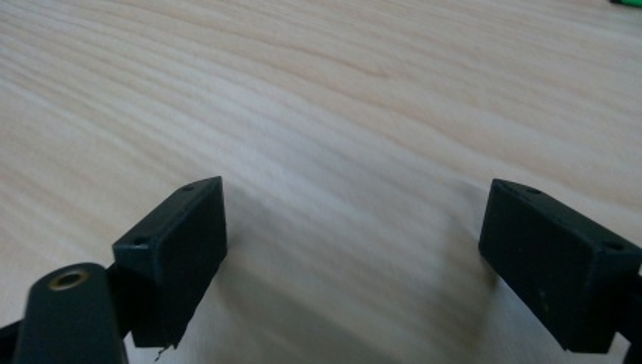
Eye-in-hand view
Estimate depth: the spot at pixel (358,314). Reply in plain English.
Estimated at 9.2 cm.
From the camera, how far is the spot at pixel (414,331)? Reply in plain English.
Roughly 9.0 cm.
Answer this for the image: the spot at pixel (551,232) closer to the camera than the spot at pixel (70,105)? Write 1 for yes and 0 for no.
1
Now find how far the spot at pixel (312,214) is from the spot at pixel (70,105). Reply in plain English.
It's about 10.6 cm.
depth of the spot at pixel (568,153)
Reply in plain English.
That's 11.7 cm.
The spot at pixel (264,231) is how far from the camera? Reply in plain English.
The camera is 10.4 cm from the spot at pixel (264,231).
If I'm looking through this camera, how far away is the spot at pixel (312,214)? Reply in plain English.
Roughly 10.6 cm.
